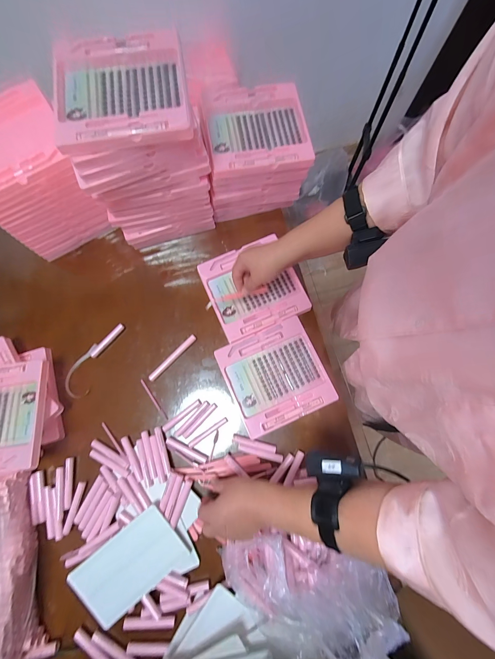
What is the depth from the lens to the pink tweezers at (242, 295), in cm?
54.5
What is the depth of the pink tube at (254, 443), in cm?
52.9
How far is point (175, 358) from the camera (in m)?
0.565
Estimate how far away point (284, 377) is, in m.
0.549
